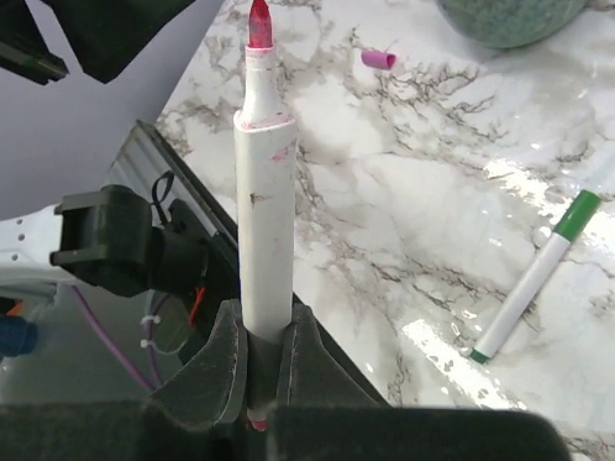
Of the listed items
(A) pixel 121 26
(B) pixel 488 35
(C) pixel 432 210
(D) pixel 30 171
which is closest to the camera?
(A) pixel 121 26

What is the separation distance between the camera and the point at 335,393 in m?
0.079

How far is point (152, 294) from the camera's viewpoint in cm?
56.6

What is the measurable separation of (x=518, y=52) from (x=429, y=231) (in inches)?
5.54

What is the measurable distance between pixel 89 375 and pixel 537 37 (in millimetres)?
609

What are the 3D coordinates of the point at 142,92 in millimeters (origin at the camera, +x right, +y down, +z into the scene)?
(-233, -195, 684)

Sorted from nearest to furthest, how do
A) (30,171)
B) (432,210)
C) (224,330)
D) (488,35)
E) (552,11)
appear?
1. (224,330)
2. (552,11)
3. (488,35)
4. (432,210)
5. (30,171)

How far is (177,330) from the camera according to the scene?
51.7 centimetres

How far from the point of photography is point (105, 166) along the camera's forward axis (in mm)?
716

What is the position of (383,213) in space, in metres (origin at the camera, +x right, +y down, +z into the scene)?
(0.060, -0.013, 0.389)

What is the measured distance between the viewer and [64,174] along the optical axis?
689 mm

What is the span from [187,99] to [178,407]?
0.607 meters

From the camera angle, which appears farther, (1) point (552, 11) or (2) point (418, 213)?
(2) point (418, 213)

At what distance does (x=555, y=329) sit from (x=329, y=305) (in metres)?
0.171

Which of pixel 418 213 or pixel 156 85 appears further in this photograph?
pixel 156 85

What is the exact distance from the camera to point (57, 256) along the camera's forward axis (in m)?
0.393

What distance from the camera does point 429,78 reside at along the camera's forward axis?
396mm

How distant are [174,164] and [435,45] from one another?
344 mm

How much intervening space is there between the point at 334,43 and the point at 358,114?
0.092m

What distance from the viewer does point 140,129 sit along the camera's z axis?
0.687 metres

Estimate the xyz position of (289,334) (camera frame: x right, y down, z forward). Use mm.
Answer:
(-4, 24, 113)

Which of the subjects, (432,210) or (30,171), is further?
(30,171)

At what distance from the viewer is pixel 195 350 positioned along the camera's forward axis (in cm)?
48.7
